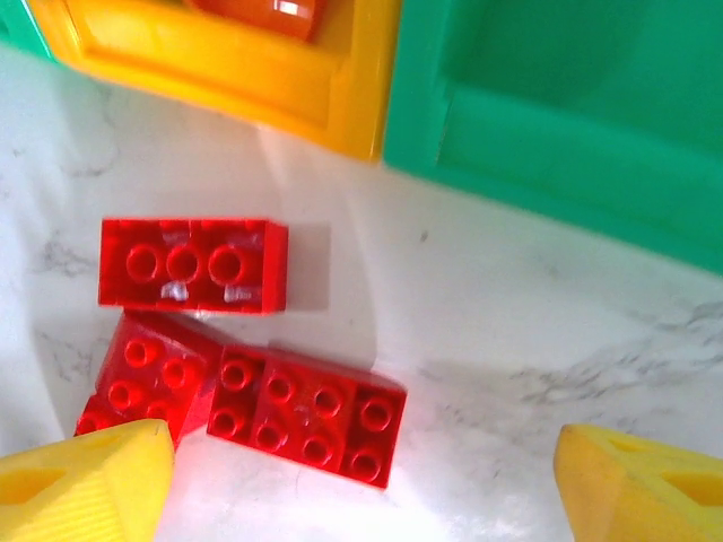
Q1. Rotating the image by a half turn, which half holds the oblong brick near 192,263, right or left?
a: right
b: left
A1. a

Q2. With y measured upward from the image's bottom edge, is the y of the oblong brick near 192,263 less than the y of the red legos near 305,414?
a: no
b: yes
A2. a

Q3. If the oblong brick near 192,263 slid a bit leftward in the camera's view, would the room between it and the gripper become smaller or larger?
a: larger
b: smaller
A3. a

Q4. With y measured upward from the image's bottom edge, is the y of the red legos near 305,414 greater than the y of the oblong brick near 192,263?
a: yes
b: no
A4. b

